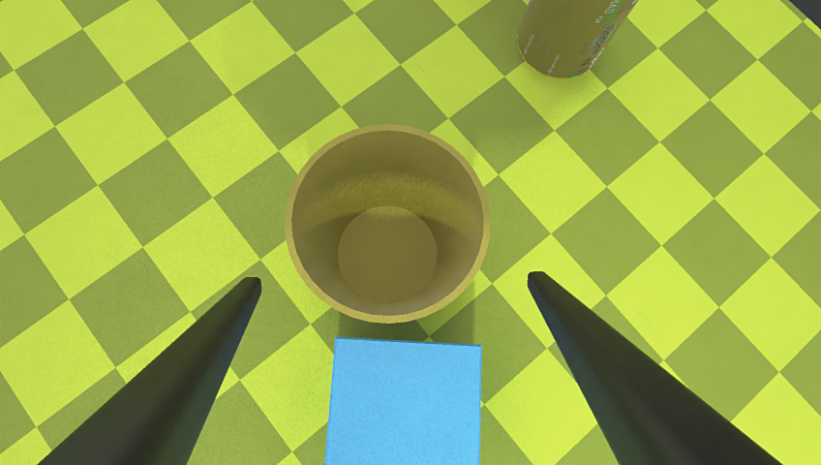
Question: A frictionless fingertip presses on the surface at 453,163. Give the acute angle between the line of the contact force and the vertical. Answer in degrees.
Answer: 78

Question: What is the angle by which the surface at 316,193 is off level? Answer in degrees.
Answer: 80

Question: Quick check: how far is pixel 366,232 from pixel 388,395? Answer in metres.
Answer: 0.10

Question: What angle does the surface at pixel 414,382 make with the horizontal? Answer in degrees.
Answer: 0

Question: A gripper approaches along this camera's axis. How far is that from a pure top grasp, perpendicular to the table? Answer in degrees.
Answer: 14

